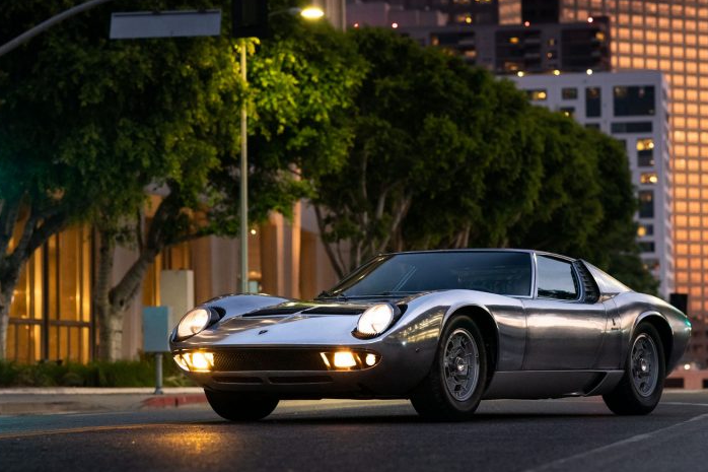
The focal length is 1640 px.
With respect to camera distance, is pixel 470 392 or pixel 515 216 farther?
pixel 515 216

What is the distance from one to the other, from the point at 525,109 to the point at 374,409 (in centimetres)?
3868

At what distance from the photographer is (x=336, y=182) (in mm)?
48374

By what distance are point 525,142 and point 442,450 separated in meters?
43.9

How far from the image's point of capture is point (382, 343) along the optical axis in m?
11.3

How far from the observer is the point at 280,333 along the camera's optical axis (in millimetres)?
11561

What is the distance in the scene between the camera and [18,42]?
22.3m

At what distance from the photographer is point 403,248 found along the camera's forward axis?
53.5 metres

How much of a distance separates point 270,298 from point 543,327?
83.0 inches

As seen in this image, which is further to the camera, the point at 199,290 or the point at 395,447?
the point at 199,290

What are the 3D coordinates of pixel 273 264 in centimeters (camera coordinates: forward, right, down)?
(6628, -325, 114)

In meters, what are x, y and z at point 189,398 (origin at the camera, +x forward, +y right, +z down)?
(25.62, -2.56, 2.52)

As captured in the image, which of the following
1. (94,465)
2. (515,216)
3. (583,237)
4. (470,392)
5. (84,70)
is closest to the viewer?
(94,465)

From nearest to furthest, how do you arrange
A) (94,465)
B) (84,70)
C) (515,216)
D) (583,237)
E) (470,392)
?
(94,465), (470,392), (84,70), (515,216), (583,237)

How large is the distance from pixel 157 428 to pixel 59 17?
480 inches

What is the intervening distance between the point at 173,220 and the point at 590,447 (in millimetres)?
29521

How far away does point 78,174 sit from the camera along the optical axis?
30251mm

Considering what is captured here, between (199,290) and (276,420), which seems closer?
(276,420)

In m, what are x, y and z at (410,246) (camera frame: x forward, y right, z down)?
(55.63, 1.91, 0.34)

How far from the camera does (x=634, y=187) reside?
79.1m

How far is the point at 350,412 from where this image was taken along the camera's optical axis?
16.0m

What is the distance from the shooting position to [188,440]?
963 cm

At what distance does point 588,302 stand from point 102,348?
2503cm
